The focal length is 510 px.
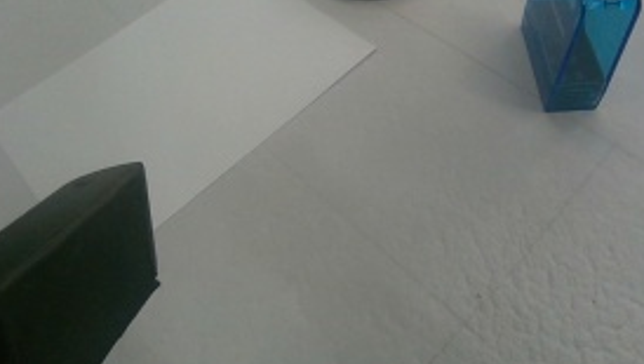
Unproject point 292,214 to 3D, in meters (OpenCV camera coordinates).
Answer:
(-0.011, 0.012, 0.195)

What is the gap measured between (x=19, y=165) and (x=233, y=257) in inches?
4.27

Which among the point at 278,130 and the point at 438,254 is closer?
the point at 438,254

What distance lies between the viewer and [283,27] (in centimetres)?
24.3

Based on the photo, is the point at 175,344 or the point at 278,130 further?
the point at 278,130

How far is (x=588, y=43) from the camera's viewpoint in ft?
0.545

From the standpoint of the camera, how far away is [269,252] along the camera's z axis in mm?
190

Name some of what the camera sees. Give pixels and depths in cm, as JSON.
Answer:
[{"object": "small blue translucent stamp", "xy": [577, 15], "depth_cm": 16.1}]

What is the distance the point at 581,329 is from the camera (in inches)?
6.30

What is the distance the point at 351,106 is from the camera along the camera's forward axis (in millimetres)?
215

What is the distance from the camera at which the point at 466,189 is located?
189mm

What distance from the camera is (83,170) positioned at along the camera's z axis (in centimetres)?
22.0

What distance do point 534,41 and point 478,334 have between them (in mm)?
121

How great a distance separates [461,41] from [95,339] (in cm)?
19.5

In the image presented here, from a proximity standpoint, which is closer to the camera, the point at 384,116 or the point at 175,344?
the point at 175,344

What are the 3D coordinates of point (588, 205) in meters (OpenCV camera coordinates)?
(0.096, 0.009, 0.179)

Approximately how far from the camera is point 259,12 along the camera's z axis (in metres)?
0.250
